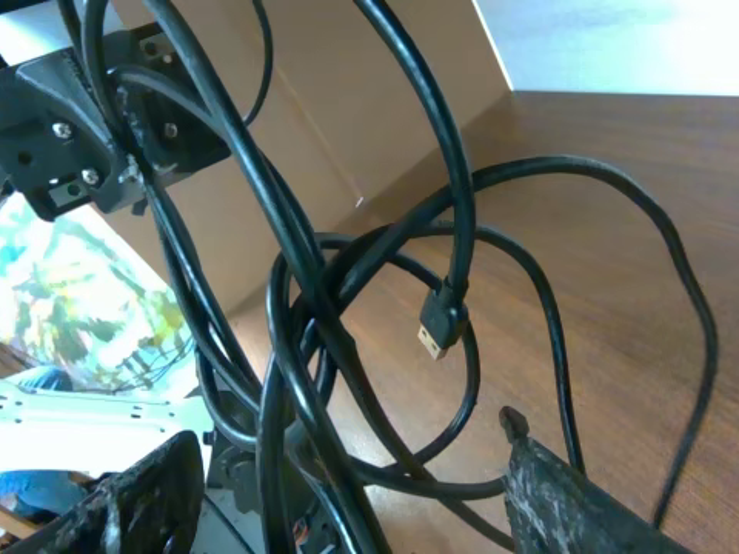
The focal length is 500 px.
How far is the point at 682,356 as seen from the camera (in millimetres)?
460

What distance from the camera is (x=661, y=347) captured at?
1.571ft

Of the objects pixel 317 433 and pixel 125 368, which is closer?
pixel 317 433

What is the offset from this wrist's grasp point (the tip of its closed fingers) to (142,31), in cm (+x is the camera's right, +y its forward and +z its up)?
(-10.5, 13.7, 15.0)

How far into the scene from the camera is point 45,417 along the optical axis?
395mm

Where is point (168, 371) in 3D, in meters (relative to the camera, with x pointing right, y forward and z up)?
(-1.071, 2.635, -0.505)

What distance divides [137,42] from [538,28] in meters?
0.88

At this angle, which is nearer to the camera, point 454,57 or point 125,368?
point 454,57

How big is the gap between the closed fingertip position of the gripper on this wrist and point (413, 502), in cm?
44.2

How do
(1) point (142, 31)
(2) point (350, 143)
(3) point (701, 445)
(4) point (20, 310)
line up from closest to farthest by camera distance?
(1) point (142, 31) < (3) point (701, 445) < (2) point (350, 143) < (4) point (20, 310)

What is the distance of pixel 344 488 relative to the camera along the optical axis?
4.37 inches

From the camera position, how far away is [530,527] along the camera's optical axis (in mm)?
84

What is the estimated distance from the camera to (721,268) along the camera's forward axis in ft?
1.67

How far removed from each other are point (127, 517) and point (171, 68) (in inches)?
9.02

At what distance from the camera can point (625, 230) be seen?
2.017 feet

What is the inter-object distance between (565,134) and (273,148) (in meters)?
0.52

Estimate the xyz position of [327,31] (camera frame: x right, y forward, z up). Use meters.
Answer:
(-0.078, 0.905, 0.447)

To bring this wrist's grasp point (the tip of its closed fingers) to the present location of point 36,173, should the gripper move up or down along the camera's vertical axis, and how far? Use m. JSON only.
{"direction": "up", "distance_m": 0.082}

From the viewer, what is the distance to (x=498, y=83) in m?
1.08

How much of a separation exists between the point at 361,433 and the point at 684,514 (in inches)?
13.02

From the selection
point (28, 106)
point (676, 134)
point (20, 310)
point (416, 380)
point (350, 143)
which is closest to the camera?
point (28, 106)

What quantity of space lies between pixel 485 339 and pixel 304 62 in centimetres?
61.6

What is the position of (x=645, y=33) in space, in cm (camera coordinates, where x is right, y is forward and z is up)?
(40.9, 74.2, 36.1)

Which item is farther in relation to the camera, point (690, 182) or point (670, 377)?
point (690, 182)

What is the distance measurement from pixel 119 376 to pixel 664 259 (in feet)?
9.34

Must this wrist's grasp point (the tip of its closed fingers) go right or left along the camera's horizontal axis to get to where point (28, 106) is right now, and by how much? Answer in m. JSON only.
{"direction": "left", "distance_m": 0.144}

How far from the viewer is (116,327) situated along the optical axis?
2.64 m
